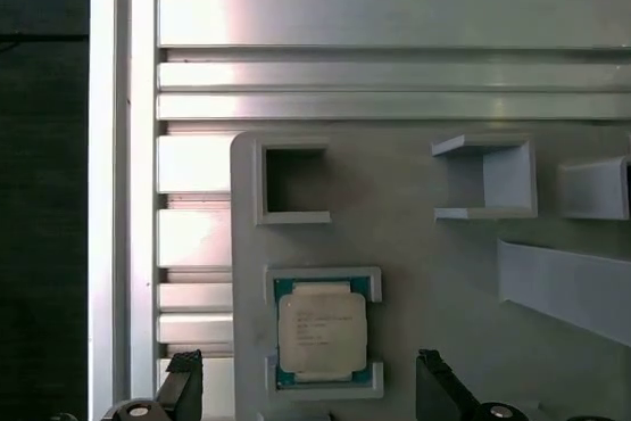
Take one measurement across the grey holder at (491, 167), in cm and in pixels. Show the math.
Physical size ≈ 3.8 cm
Opposite edges: (483, 134), (486, 219)
Size in pixels = √((486 − 483)² + (219 − 134)²) = 85 px
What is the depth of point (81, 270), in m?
1.078
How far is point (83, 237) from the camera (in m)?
1.083
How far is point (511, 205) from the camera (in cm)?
21.5
